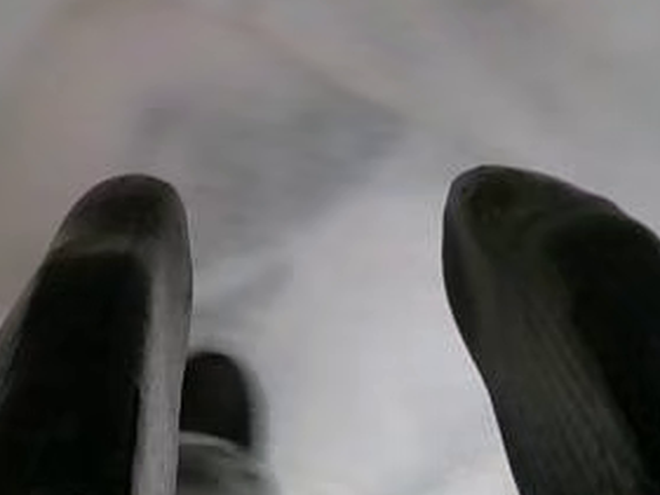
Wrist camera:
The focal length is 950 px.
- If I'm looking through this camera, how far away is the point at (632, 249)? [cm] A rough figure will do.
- 8 centimetres.
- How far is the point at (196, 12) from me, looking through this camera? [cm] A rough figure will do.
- 68 centimetres.
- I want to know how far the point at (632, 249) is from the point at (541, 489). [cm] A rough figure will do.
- 2 centimetres.
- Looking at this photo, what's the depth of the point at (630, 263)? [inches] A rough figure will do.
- 3 inches.
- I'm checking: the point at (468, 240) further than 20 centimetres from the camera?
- No.
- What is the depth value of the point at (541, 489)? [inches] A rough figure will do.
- 3 inches.
